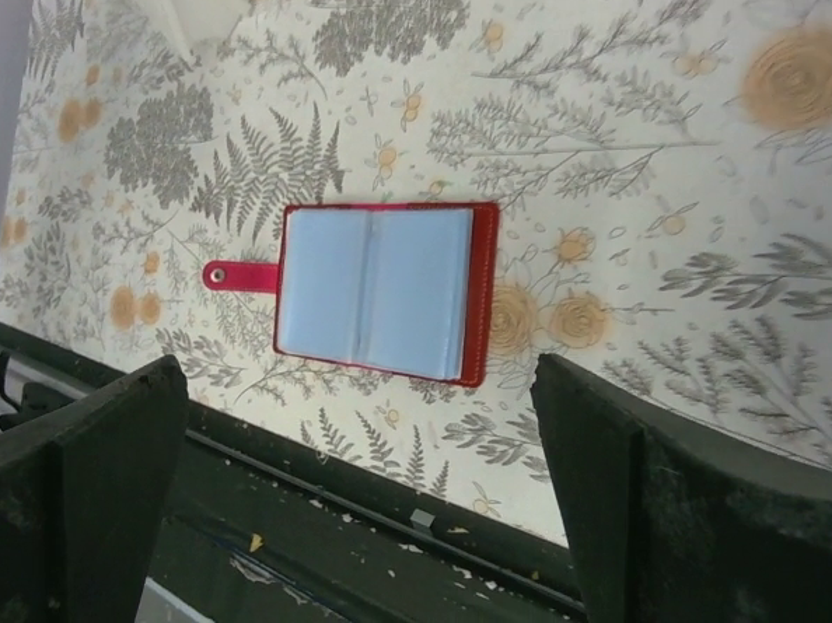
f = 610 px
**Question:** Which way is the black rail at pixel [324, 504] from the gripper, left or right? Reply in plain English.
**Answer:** Easy: left.

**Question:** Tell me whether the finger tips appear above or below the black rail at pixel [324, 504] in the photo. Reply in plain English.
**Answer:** In the photo, the finger tips are above the black rail at pixel [324, 504].

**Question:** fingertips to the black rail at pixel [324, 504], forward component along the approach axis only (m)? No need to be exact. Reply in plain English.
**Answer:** 0.07m.

